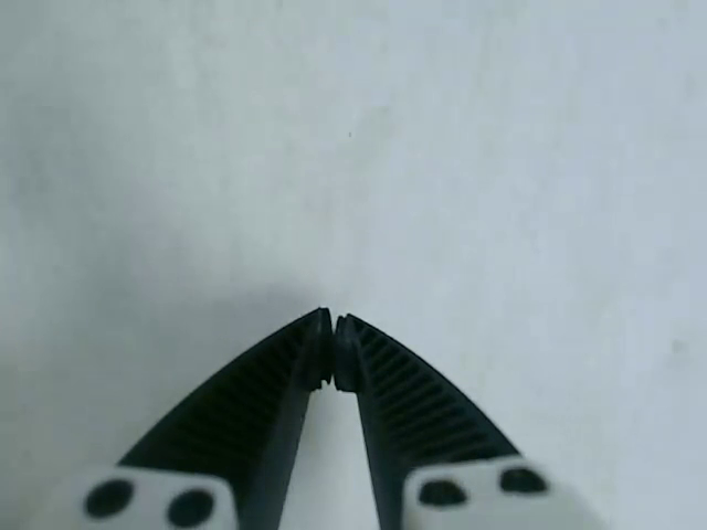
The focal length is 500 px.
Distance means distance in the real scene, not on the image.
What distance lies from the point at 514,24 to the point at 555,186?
0.062 m

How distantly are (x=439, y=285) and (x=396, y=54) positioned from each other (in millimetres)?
85

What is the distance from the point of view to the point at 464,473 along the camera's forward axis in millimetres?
80

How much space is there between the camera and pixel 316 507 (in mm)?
169

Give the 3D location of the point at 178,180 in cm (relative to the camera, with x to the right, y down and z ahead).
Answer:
(-5.8, -2.6, 17.2)

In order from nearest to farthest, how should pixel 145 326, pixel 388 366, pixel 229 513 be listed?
1. pixel 229 513
2. pixel 388 366
3. pixel 145 326

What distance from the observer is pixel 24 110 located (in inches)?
6.71

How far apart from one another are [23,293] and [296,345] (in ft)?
0.344

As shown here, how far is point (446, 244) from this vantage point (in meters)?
0.178

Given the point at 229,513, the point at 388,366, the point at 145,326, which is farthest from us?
the point at 145,326

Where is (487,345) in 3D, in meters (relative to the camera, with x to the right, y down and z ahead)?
(0.050, 0.031, 0.177)

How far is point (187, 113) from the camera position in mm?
175

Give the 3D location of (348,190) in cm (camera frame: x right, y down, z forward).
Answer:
(0.0, -2.4, 17.6)

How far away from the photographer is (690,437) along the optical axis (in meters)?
0.182

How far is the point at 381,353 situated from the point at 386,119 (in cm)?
9.5

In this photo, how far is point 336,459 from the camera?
171 millimetres

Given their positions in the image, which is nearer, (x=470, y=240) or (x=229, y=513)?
(x=229, y=513)

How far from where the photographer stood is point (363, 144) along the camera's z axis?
0.584 feet

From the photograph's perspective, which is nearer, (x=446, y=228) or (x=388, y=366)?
(x=388, y=366)

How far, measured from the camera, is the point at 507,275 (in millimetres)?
180

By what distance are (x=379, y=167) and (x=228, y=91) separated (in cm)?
5.9

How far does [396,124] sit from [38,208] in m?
0.126

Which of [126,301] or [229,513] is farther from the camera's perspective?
[126,301]
